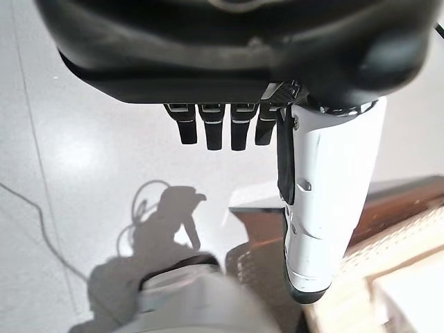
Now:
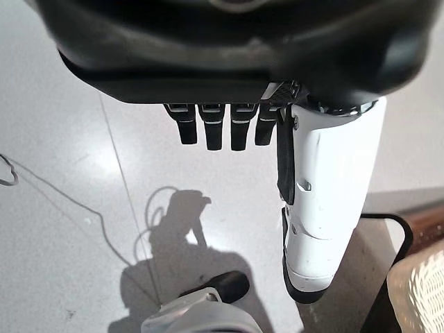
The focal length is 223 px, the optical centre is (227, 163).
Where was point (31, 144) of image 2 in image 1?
out of view
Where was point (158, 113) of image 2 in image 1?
[92, 98]
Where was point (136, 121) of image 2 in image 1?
[64, 107]
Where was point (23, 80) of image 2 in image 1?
out of view
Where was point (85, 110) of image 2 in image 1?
[2, 92]
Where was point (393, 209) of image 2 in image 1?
hidden
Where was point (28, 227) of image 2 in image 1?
out of view
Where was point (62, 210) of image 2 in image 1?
out of view
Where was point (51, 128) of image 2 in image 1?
out of view
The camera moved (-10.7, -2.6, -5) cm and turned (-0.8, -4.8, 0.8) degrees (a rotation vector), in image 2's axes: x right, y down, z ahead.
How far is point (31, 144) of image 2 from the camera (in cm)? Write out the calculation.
Match in image 1: out of view, so can't triangulate
Depth ≈ 59.0 cm
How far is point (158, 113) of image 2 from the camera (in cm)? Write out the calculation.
Match in image 1: (92, 98)
Lens distortion: small
With the camera's turn undone = (92, 98) rotated by (0.8, 4.8, -0.8) degrees = (115, 99)
Parallax in x = 115 − 158 = -43 px
Pixels from centre = 115 − 227 = -112 px
Depth = (focal length × move right − pixels from centre × move ahead) / parallax = (223 × (-10.7) − (-112) × (-5)) / (-43) = (-2386.1 − 560) / (-43) = -2946.1 / (-43) = 68.5 cm
